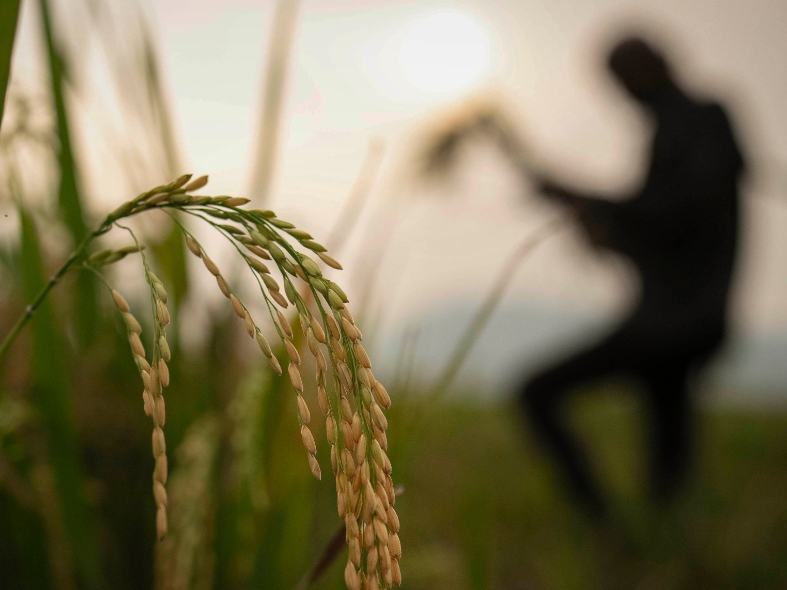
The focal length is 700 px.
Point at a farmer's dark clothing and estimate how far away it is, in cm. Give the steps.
Position in the image: (667, 299)
Endpoints: (596, 514), (711, 105)
Size in pixels = sqrt((711 - 596)^2 + (514 - 105)^2) = 425 px
Real size ≈ 125.0 cm
Distance from the camera = focal length * real size / size in pixels = 700 * 125.0 / 425 = 205.9 cm
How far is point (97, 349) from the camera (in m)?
0.828
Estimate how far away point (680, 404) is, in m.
2.310
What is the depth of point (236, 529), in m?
0.718
